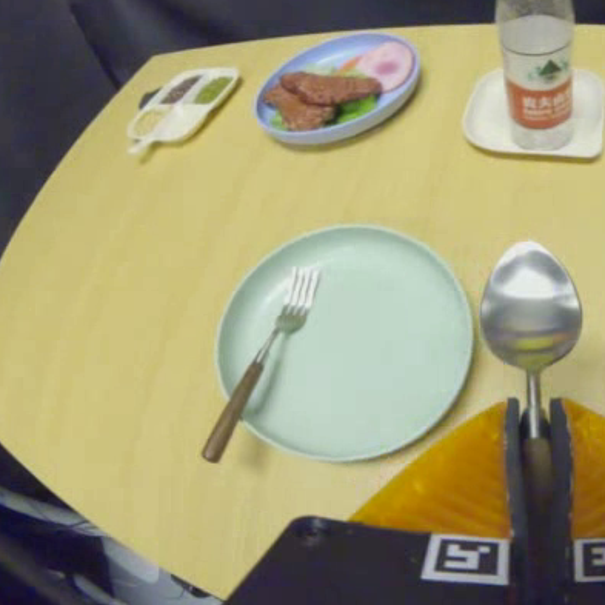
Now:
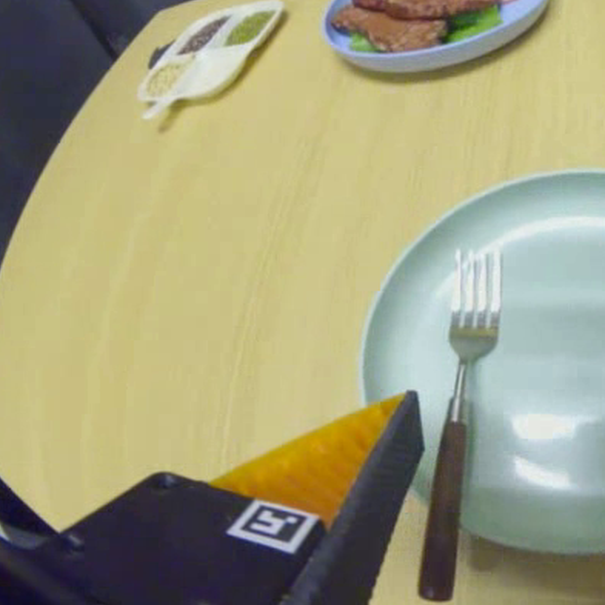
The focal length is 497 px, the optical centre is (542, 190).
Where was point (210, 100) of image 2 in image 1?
[176, 145]
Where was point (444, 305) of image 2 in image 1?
[278, 300]
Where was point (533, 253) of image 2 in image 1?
[333, 277]
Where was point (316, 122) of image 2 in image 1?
[240, 174]
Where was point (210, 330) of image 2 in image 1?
[151, 304]
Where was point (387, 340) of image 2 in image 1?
[239, 317]
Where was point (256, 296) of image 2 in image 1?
[182, 285]
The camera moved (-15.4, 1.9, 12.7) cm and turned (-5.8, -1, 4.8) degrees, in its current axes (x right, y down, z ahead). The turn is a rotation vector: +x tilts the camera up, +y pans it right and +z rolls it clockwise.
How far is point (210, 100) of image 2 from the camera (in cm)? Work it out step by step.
Same point in image 1: (176, 145)
Lens distortion: too large to triangulate
Estimated depth ≈ 39.0 cm
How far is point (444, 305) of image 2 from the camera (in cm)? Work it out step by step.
Same point in image 1: (278, 300)
Lens distortion: too large to triangulate
Estimated depth ≈ 24.6 cm
